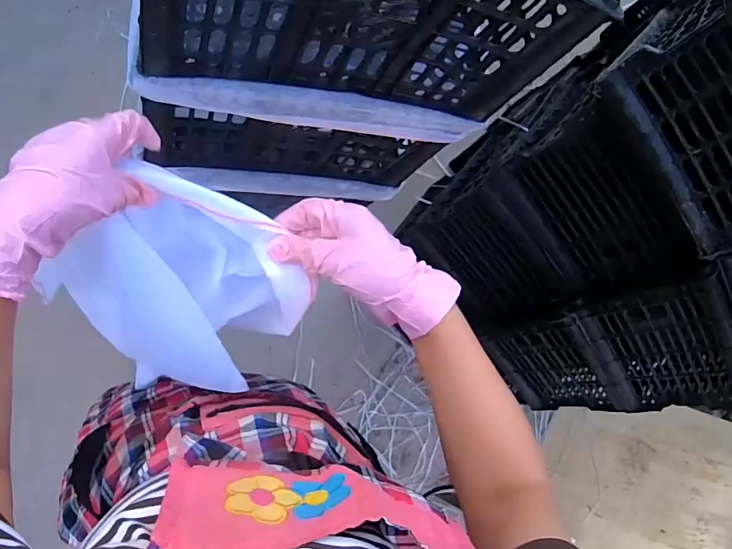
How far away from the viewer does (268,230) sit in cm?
38.0

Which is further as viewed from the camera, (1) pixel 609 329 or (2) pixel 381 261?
(1) pixel 609 329

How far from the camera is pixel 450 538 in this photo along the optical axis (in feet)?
0.861

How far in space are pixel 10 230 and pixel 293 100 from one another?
0.435 m

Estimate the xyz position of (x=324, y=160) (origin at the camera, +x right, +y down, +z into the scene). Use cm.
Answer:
(-6.6, -19.1, 80.9)

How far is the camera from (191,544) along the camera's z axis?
20.2 centimetres

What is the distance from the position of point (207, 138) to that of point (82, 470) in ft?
1.745

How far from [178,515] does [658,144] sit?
0.670 meters

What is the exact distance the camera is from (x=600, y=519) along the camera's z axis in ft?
4.402

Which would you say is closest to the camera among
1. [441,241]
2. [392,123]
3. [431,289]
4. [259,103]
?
[431,289]

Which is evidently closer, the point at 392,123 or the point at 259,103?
the point at 259,103

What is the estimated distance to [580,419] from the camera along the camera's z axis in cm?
159.2

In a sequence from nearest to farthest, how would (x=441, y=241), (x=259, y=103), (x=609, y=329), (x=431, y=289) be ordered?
(x=431, y=289), (x=259, y=103), (x=609, y=329), (x=441, y=241)

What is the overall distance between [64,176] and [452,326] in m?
0.285

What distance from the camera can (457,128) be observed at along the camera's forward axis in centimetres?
69.4

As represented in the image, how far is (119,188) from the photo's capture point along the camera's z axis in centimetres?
29.4

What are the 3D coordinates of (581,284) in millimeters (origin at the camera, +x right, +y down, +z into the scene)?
(409, 16, 859)

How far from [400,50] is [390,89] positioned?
0.083 meters

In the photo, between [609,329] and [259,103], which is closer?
[259,103]

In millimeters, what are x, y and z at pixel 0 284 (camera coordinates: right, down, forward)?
(-203, 5, 219)

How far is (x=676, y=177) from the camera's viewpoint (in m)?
0.563

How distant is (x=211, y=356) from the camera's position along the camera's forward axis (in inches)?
16.71

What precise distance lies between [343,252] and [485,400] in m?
0.155
